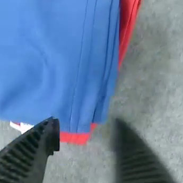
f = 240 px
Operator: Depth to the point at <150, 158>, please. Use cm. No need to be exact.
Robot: Around 10 cm
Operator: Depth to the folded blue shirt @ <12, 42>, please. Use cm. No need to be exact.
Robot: Around 19 cm
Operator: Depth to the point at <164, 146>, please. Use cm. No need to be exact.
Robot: Around 30 cm
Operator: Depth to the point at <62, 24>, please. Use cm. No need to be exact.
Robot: Around 19 cm
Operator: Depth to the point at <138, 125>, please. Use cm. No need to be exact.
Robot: Around 30 cm
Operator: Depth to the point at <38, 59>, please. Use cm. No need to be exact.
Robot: Around 19 cm
